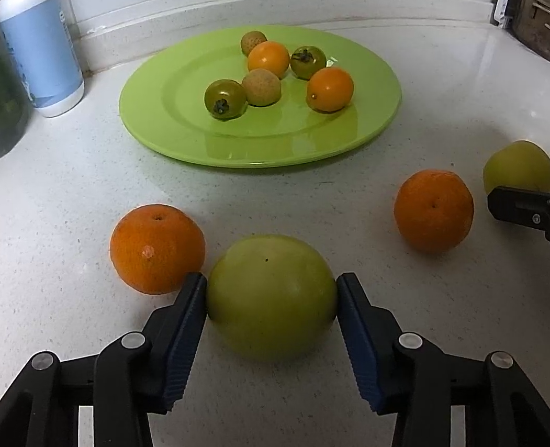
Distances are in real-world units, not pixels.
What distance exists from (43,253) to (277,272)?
0.15 metres

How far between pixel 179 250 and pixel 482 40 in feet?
1.73

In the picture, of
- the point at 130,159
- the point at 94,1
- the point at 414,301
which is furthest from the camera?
the point at 94,1

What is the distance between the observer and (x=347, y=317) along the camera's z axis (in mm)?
99

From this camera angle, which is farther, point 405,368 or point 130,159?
point 130,159

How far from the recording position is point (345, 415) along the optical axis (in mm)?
110

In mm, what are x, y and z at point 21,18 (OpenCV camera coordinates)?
(-203, -157, 155)

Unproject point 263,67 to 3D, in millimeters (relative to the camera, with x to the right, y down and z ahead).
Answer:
(-9, -119, 227)

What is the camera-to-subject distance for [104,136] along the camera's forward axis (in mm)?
217

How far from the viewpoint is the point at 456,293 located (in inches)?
5.49

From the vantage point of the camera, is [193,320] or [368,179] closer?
[193,320]

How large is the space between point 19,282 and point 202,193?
0.413 feet

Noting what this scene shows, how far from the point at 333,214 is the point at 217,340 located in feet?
0.29

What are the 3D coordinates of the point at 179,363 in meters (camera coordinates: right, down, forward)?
(-0.025, 0.038, 0.077)

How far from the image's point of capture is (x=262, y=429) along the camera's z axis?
4.25 inches

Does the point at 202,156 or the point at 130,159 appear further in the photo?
the point at 130,159

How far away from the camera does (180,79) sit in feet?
0.81

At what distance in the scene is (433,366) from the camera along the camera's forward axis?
2.55 inches

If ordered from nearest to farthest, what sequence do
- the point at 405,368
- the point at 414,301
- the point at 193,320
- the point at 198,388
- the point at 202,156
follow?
the point at 405,368 < the point at 193,320 < the point at 198,388 < the point at 414,301 < the point at 202,156

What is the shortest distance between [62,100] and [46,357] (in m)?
0.26

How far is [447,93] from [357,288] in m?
0.25

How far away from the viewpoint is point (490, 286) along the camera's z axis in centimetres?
14.0

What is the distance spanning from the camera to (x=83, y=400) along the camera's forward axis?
0.06 meters
